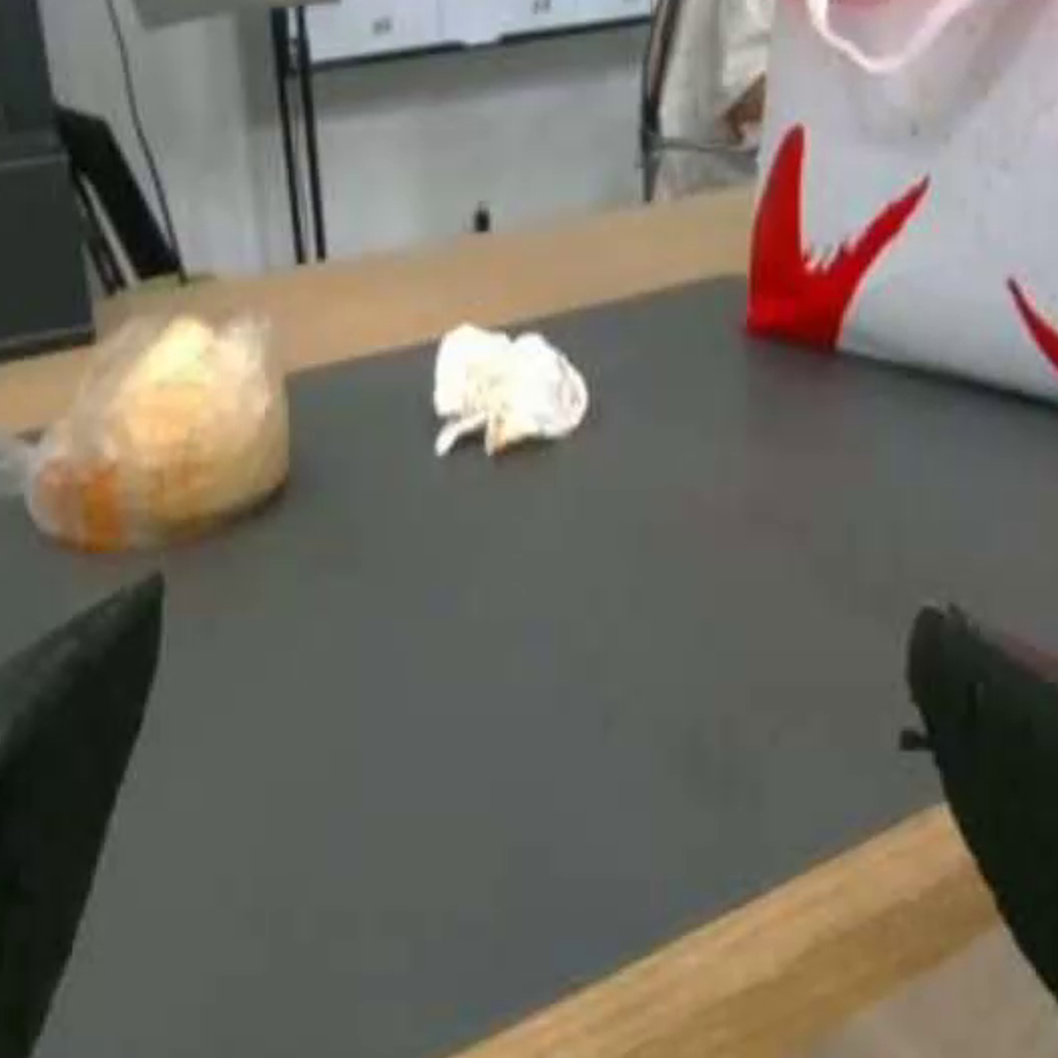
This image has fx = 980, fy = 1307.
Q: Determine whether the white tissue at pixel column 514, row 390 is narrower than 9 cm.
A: yes
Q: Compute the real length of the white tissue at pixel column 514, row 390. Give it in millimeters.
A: about 67 mm
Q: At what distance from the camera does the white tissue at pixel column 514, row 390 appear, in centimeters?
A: about 42.3 cm
